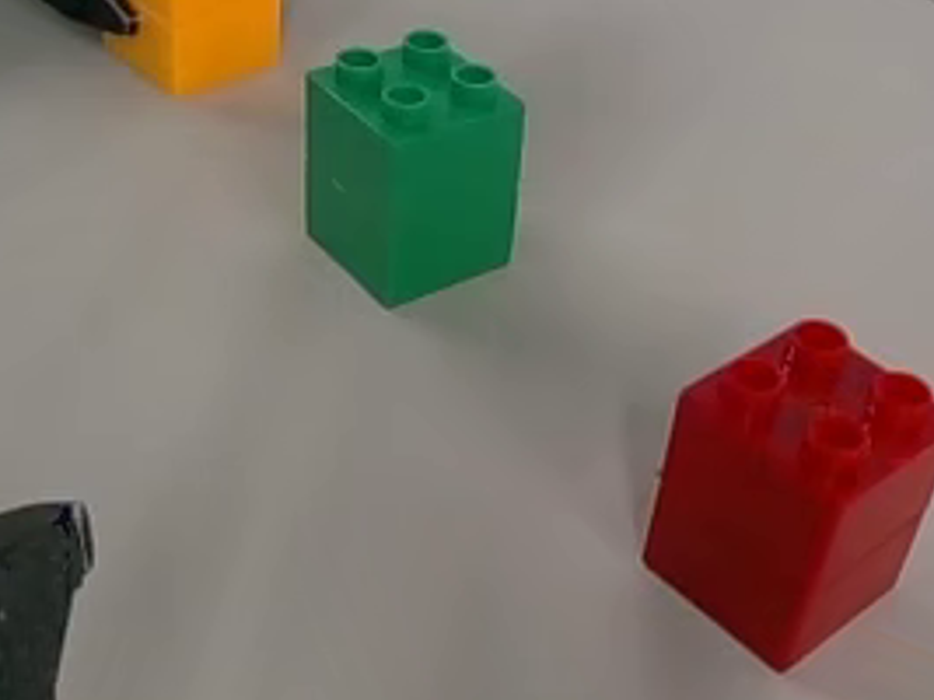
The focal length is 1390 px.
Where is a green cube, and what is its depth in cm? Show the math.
Position in the image: (407, 127)
Opposite edges: (414, 33), (414, 295)
Span in the image = 295 - 33 = 262 px
Actual span ~ 5.1 cm
Distance = focal length * actual span / span in the image = 1390 * 5.1 / 262 = 27.1 cm
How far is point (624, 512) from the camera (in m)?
0.236
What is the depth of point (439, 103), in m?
0.259
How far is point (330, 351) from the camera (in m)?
0.262
